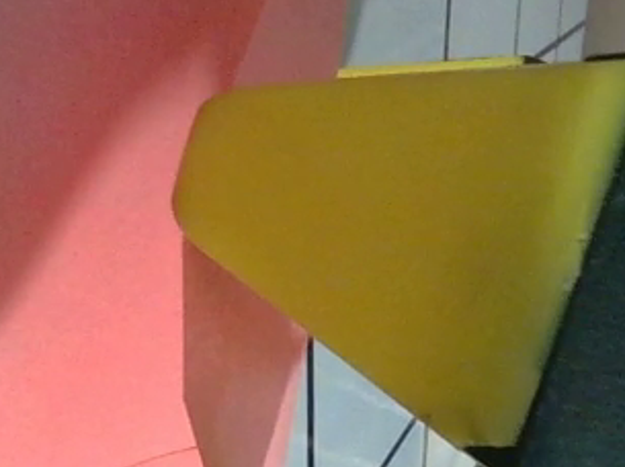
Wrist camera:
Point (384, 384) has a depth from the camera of 7.1 centimetres.
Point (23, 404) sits 10.1 centimetres from the camera.
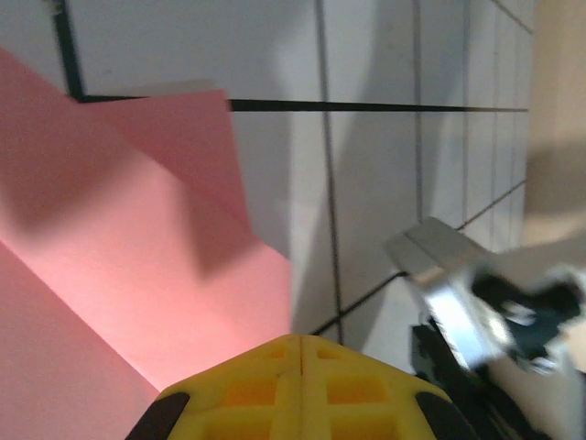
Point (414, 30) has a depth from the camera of 21.7 centimetres.
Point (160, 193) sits 10.3 centimetres from the camera.
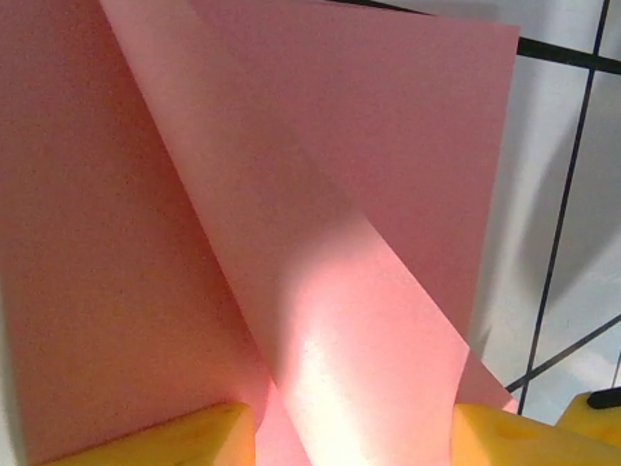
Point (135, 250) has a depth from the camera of 7.3 centimetres.
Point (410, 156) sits 10.5 centimetres from the camera.
